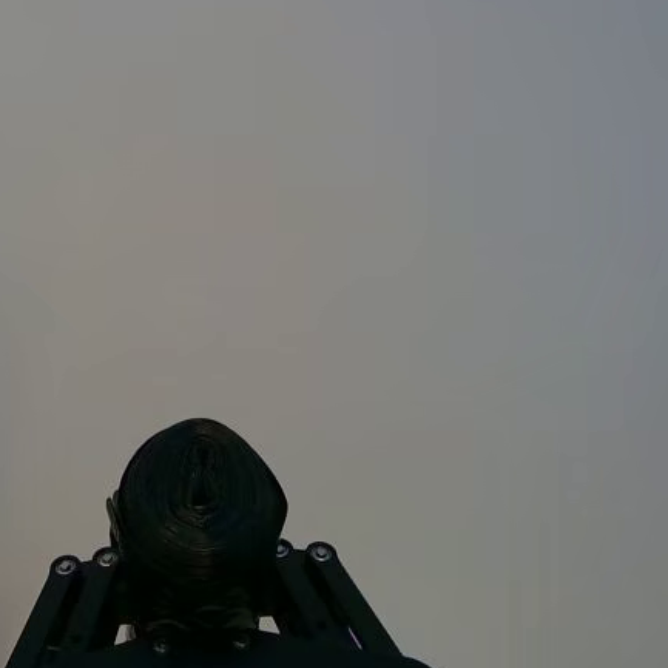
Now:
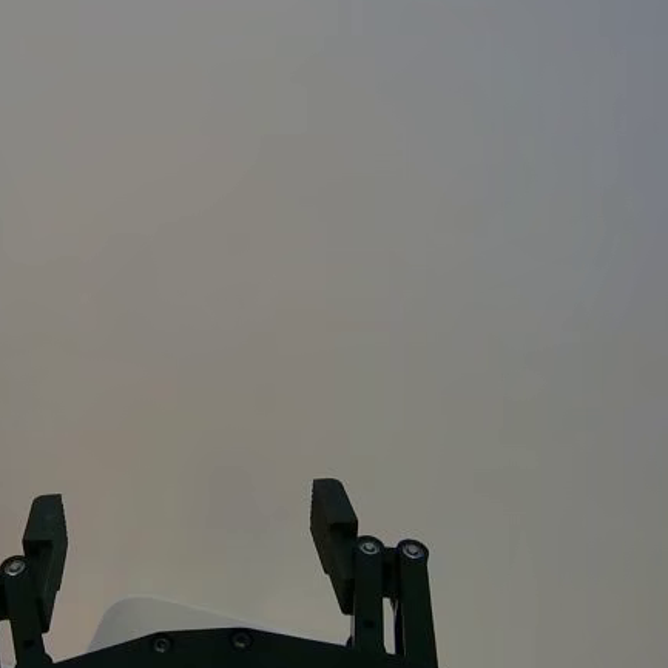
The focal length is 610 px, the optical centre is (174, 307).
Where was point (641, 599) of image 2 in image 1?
out of view
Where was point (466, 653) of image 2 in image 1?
out of view
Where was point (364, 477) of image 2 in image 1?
[393, 564]
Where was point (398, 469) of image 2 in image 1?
[426, 558]
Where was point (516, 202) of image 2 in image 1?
[533, 310]
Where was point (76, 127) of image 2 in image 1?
[127, 231]
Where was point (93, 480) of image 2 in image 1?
hidden
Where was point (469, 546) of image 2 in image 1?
[498, 637]
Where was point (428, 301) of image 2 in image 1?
[452, 398]
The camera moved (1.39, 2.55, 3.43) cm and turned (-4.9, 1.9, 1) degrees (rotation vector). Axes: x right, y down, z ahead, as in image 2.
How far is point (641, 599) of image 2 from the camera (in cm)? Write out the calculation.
In image 1: out of view, so can't triangulate
Estimated depth ≈ 36.7 cm
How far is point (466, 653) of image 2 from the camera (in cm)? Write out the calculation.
In image 1: out of view, so can't triangulate
Estimated depth ≈ 39.5 cm
